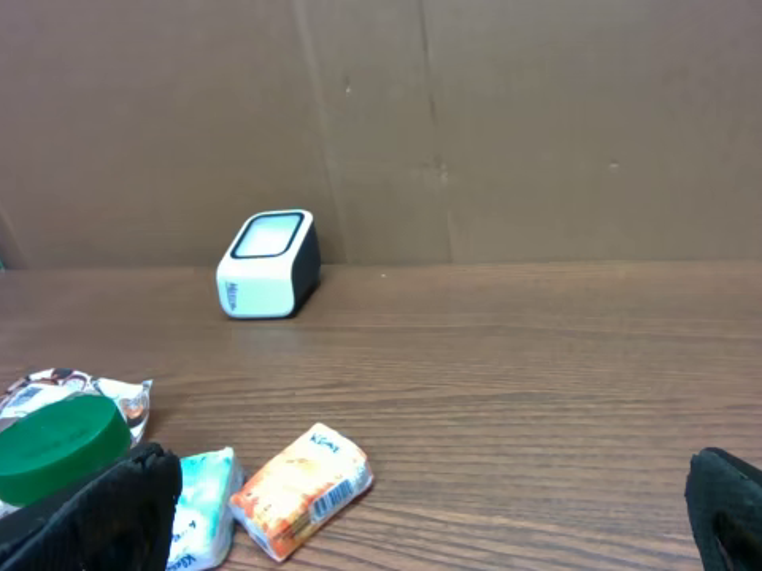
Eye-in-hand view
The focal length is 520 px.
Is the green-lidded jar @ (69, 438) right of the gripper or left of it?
left

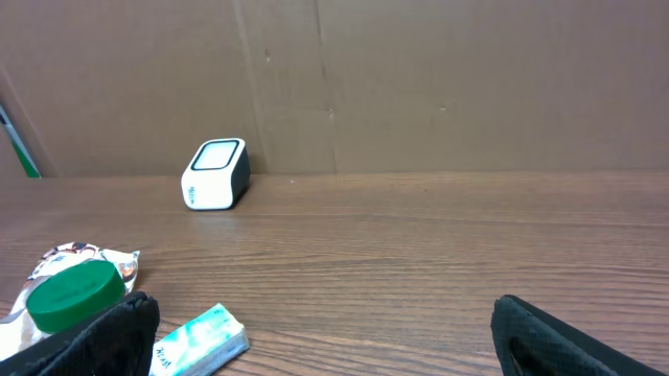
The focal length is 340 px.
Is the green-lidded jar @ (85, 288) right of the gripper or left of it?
left

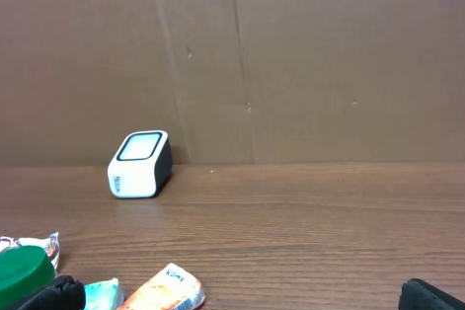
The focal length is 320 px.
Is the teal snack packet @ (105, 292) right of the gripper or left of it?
left

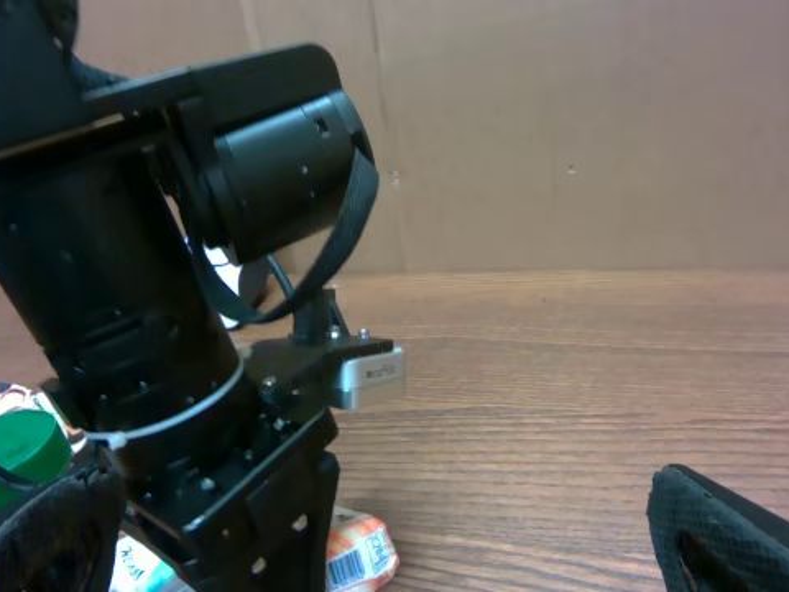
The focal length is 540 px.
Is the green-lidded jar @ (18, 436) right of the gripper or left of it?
left

